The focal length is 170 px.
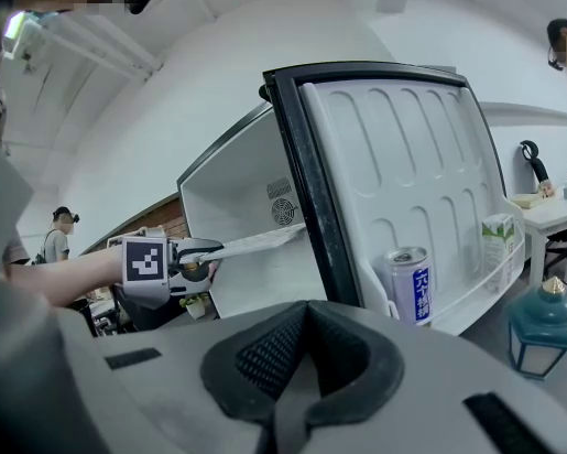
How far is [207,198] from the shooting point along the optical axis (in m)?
0.505

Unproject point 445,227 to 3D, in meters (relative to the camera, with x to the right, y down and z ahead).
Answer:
(0.231, 0.005, 0.173)

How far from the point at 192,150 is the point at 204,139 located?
0.383 ft

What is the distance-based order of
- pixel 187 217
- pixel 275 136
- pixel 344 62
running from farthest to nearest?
pixel 187 217 > pixel 275 136 > pixel 344 62

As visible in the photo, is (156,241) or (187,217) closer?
(156,241)

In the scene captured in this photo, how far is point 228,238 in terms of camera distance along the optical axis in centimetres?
53.7

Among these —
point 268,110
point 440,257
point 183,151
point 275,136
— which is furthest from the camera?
point 183,151

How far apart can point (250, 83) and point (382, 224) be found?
3.950ft

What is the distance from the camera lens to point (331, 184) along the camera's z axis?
0.569 ft

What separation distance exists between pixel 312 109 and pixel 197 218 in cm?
43.0

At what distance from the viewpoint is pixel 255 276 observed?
1.920 ft

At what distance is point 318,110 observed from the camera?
16.3 cm

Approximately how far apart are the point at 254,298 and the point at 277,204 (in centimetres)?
32.5

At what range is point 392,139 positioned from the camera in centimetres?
17.2

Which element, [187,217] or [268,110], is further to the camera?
[187,217]

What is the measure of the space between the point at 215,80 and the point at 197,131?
40.8 centimetres

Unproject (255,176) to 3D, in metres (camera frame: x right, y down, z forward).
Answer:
(-0.088, -0.154, 0.505)

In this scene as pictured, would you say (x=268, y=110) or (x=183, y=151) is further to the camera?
(x=183, y=151)

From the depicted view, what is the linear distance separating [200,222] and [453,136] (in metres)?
0.615

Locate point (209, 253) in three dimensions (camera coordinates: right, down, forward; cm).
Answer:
(-12.8, 4.7, 28.2)

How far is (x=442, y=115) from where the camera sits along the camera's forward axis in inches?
6.29

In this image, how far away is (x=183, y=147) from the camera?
3.405 feet

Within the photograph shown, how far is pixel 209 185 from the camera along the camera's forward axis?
468 mm
